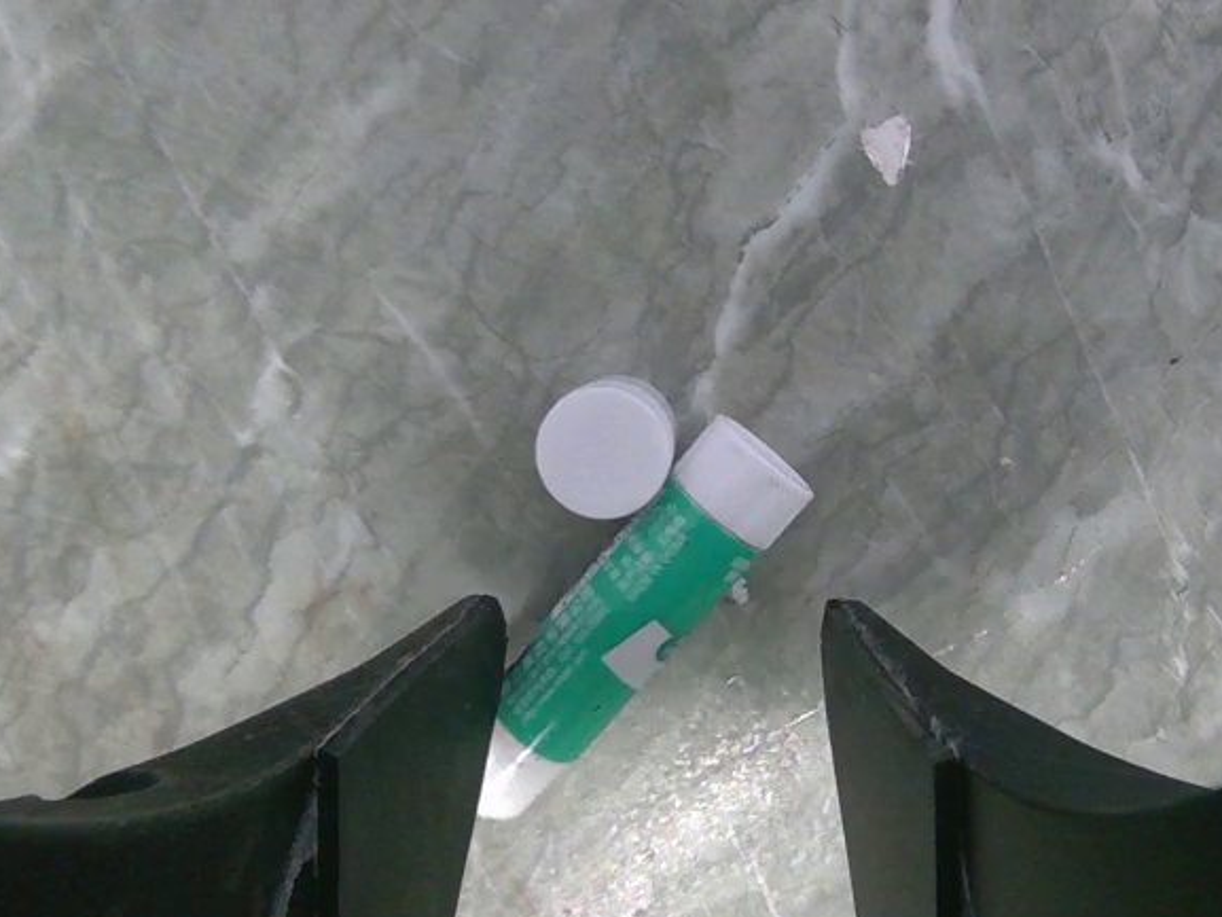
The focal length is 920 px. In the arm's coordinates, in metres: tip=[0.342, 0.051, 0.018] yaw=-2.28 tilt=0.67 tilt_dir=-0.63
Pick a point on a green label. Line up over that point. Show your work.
Green label: at (653, 587)
Spot straight below the gripper: (663, 619)
Error right in the picture ≈ 0.000 m
Error up in the picture ≈ 0.008 m
Picture right, in the arm's axes = (cos(yaw), sin(yaw)) = (cos(-2.28), sin(-2.28)) = (-0.651, -0.759)
Picture up, in the arm's axes = (-sin(yaw), cos(yaw)) = (0.759, -0.651)
Move = error right × picture right + error up × picture up = 0.000 × (-0.651, -0.759) + 0.008 × (0.759, -0.651) = (0.006, -0.005) m
New position = tip + move = (0.342, 0.051) + (0.006, -0.005) = (0.348, 0.046) m
Distance to move = √(0.006² + (-0.005)²) = 0.008 m
Lined up before the move (within 0.02 m)? 0.008 < 0.02, so yes
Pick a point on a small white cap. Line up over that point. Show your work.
Small white cap: at (604, 450)
Spot straight below the gripper: (663, 619)
Error right in the picture ≈ -0.008 m
Error up in the picture ≈ 0.029 m
Picture right, in the arm's axes = (cos(yaw), sin(yaw)) = (cos(-2.28), sin(-2.28)) = (-0.651, -0.759)
Picture up, in the arm's axes = (-sin(yaw), cos(yaw)) = (0.759, -0.651)
Move = error right × picture right + error up × picture up = -0.008 × (-0.651, -0.759) + 0.029 × (0.759, -0.651) = (0.027, -0.013) m
New position = tip + move = (0.342, 0.051) + (0.027, -0.013) = (0.369, 0.038) m
Distance to move = √(0.027² + (-0.013)²) = 0.030 m
Lined up before the move (within 0.02 m)? 0.030 ≥ 0.02, so no
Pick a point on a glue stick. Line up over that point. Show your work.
Glue stick: at (735, 496)
Spot straight below the gripper: (663, 619)
Error right in the picture ≈ 0.012 m
Error up in the picture ≈ 0.022 m
Picture right, in the arm's axes = (cos(yaw), sin(yaw)) = (cos(-2.28), sin(-2.28)) = (-0.651, -0.759)
Picture up, in the arm's axes = (-sin(yaw), cos(yaw)) = (0.759, -0.651)
Move = error right × picture right + error up × picture up = 0.012 × (-0.651, -0.759) + 0.022 × (0.759, -0.651) = (0.009, -0.023) m
New position = tip + move = (0.342, 0.051) + (0.009, -0.023) = (0.351, 0.028) m
Distance to move = √(0.009² + (-0.023)²) = 0.025 m
Lined up before the move (within 0.02 m)? 0.025 ≥ 0.02, so no
